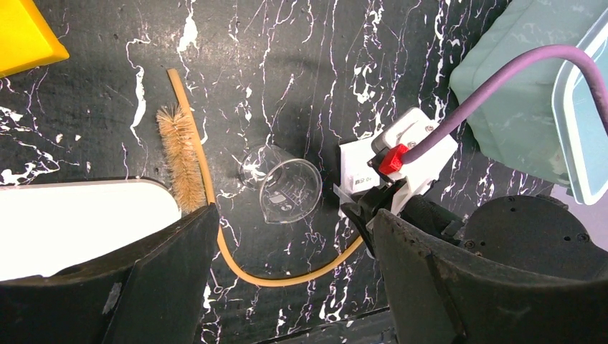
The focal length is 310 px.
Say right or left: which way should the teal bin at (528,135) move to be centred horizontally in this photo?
left

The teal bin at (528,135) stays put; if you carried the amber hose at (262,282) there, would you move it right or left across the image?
right

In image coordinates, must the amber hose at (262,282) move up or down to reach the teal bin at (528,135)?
up

